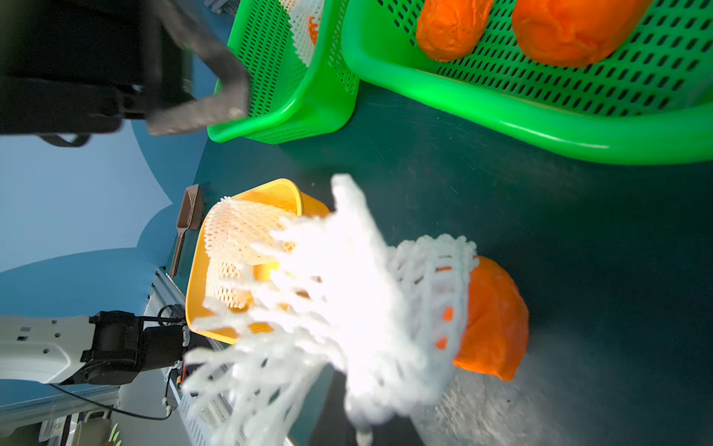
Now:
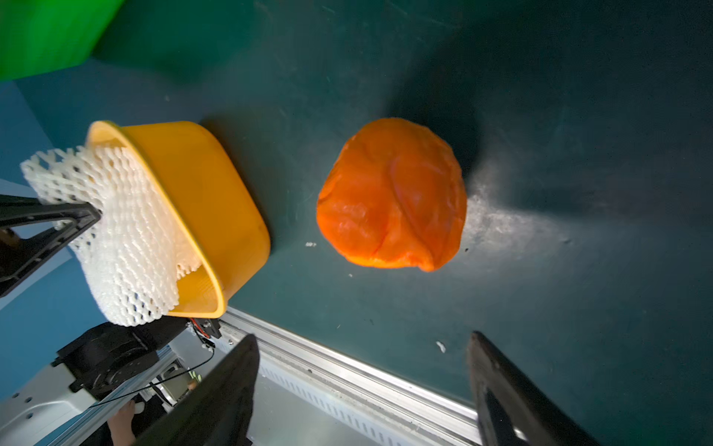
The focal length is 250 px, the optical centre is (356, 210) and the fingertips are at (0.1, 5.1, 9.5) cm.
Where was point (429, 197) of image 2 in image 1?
[512, 310]
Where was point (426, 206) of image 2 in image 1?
[509, 314]
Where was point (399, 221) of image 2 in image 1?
[492, 313]
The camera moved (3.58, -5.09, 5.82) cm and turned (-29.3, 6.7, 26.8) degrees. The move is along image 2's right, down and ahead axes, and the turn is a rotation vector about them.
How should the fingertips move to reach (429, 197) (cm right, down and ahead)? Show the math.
Match in image 1: (512, 310)
Lens distortion: small, but non-square pixels can throw off triangulation
Depth by eye ≈ 9.2 cm
Right of the camera = (x - centre x) × depth / focal length = (429 - 356) × 9.2 / 250 = 2.7 cm
Down from the camera = (y - centre y) × depth / focal length = (197 - 210) × 9.2 / 250 = -0.5 cm
From the fingertips = (right, down, depth) - fingertips = (2.7, -0.5, 9.2) - (0.1, 5.1, 9.5) = (2.6, -5.6, -0.3) cm
Is that point where the fingertips would close? no
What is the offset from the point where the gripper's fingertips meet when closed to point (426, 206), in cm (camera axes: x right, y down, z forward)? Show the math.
Match in image 1: (509, 314)
Lens distortion: small, but non-square pixels can throw off triangulation
Depth by eye ≈ 9.2 cm
Right of the camera = (x - centre x) × depth / focal length = (426 - 356) × 9.2 / 250 = 2.6 cm
Down from the camera = (y - centre y) × depth / focal length = (206 - 210) × 9.2 / 250 = -0.1 cm
From the fingertips = (right, down, depth) - fingertips = (2.6, -0.1, 9.2) - (0.1, 5.1, 9.5) = (2.5, -5.2, -0.3) cm
Is that point where the fingertips would close? no
